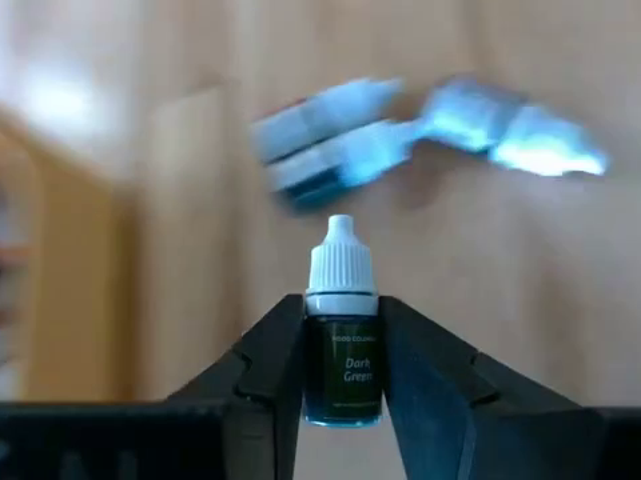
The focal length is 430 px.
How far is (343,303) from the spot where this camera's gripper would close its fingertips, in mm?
17

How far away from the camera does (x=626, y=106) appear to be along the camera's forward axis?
124 mm

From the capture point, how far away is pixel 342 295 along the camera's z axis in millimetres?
95

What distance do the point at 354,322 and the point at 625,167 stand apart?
0.294 ft

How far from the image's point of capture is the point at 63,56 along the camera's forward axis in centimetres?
22.9

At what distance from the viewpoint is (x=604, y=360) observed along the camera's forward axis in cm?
11.2

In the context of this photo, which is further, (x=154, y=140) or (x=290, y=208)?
(x=154, y=140)

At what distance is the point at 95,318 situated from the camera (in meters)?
0.147

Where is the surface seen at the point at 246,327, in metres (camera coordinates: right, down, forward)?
(-0.026, 0.031, 0.152)

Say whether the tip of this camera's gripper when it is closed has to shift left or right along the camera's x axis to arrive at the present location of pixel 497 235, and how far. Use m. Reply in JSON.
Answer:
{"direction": "right", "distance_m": 0.045}

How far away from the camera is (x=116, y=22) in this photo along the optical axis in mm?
219

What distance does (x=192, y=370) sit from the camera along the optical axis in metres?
0.156

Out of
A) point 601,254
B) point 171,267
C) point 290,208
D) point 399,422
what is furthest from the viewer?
point 171,267

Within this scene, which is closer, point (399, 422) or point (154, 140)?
point (399, 422)

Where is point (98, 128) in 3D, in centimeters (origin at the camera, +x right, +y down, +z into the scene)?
(-10.8, -5.4, 20.5)

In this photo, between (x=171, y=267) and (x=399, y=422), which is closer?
(x=399, y=422)

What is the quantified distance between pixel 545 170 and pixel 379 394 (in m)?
0.081

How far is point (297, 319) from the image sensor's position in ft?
0.292

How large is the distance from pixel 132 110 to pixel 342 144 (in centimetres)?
11.7

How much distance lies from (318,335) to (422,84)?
3.89 inches

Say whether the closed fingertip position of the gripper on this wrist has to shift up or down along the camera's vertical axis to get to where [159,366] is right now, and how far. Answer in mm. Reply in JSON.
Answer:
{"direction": "down", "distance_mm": 28}

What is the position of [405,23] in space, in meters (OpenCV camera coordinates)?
(0.030, -0.078, 0.156)

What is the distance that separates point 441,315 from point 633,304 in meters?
0.048

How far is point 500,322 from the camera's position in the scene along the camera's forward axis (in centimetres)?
12.3

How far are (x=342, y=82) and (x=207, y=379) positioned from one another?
0.127 meters

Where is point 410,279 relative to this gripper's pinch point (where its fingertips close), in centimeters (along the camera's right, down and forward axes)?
(2.1, -0.8, 2.5)

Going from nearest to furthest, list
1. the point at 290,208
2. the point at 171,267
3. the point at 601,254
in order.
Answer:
the point at 601,254
the point at 290,208
the point at 171,267
